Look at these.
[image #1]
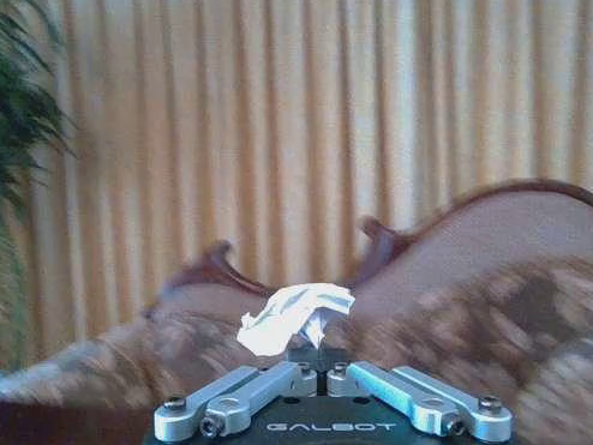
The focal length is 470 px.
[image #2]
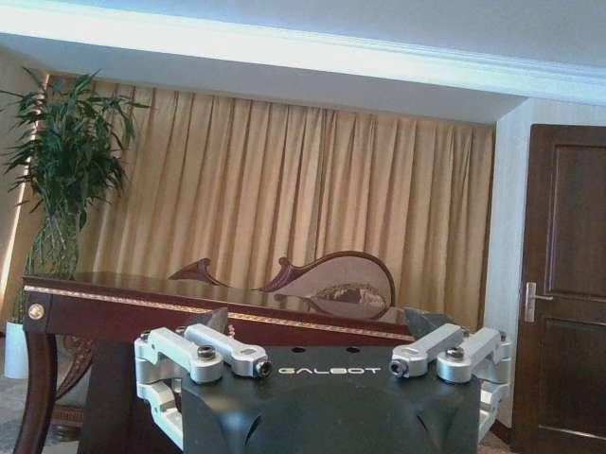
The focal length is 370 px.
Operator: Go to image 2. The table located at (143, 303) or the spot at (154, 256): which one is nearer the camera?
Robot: The table located at (143, 303)
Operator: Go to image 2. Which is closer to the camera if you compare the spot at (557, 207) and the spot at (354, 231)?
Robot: The spot at (557, 207)
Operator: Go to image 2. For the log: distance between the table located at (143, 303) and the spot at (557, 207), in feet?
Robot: 7.9 ft
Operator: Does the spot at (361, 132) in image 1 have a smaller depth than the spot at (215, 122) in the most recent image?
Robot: Yes
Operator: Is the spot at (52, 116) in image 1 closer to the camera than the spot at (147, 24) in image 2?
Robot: Yes
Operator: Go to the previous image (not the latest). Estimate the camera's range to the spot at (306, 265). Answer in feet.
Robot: 7.4 ft
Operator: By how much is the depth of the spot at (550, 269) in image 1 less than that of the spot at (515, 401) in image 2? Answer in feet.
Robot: 3.0 ft
